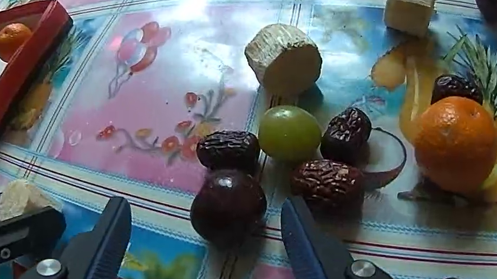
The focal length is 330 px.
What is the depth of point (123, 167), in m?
0.17
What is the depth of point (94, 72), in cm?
22.6
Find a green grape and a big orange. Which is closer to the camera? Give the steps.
Green grape: pixel (290, 134), depth ≈ 13.1 cm
Big orange: pixel (456, 141), depth ≈ 9.3 cm
Depths: 9.3 < 13.1
Answer: big orange
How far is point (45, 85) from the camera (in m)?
0.24
